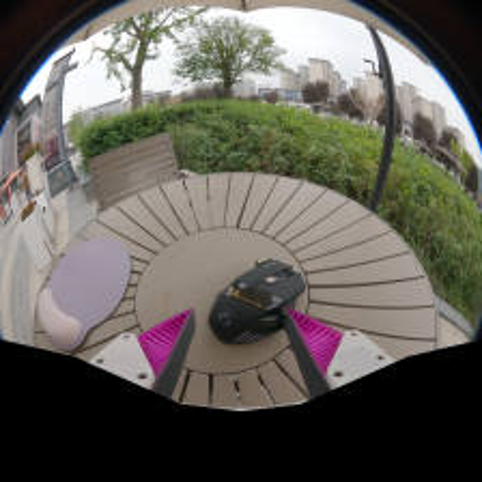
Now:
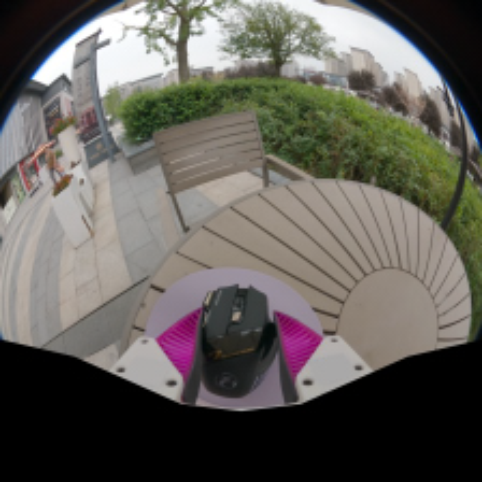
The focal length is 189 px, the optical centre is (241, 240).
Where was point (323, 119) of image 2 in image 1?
[254, 132]
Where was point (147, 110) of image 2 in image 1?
[99, 139]
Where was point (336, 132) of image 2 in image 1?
[267, 142]
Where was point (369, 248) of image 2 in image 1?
[206, 216]
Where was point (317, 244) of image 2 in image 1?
[159, 219]
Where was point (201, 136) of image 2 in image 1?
[124, 160]
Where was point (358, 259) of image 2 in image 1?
[189, 224]
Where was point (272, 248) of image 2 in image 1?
[127, 226]
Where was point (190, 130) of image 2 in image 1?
[116, 155]
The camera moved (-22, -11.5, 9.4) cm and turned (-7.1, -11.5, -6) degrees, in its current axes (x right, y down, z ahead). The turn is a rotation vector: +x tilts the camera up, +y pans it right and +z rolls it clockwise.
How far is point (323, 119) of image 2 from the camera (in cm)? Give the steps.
In image 1: (254, 132)
Lens distortion: too large to triangulate
Estimated depth ≈ 153.0 cm
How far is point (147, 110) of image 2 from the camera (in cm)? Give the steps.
In image 1: (99, 139)
Lens distortion: too large to triangulate
Estimated depth ≈ 206.0 cm
